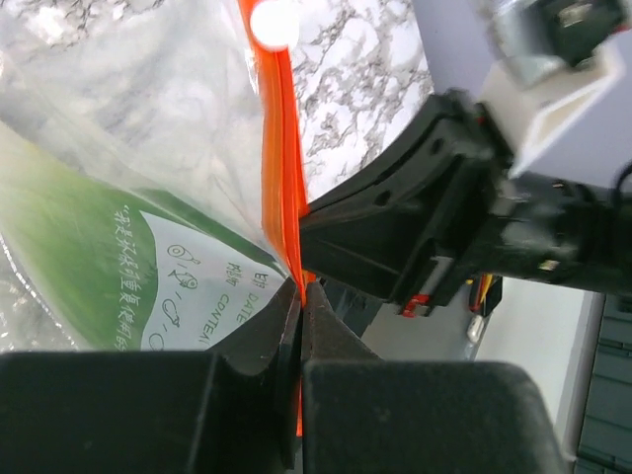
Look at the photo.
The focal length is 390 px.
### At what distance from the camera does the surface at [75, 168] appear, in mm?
Somewhere near 266 millimeters.

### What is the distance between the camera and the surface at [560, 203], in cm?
About 17.9 centimeters from the camera.

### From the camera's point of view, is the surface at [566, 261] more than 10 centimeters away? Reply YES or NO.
YES

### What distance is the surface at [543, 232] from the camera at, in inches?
Roughly 6.9 inches from the viewpoint.

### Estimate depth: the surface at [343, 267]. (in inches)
It's about 8.2 inches away.

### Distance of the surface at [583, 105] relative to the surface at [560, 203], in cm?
Estimated: 5.2 centimeters.

